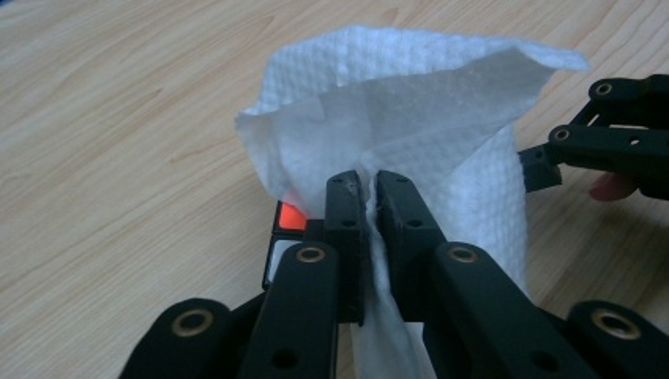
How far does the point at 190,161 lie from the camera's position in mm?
199

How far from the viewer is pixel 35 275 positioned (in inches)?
6.82

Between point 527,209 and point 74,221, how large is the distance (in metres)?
0.240

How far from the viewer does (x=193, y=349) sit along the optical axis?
0.051 meters

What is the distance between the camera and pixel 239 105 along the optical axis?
21.7 centimetres

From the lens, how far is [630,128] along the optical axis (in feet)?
0.399

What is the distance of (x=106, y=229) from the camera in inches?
7.18

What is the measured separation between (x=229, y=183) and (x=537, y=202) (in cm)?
16.2

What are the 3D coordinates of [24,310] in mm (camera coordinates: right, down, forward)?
(-151, 58, 165)

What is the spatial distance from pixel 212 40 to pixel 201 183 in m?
0.121

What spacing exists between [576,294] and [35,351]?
246 mm

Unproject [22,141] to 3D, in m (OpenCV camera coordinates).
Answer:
(-0.198, -0.031, 0.216)

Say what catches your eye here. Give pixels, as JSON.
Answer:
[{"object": "small cube", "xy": [291, 217]}, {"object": "white wipe", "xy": [409, 119]}]

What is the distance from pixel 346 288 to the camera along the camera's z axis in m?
0.079

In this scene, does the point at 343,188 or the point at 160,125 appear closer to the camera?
the point at 343,188

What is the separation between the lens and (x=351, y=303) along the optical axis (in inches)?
3.11
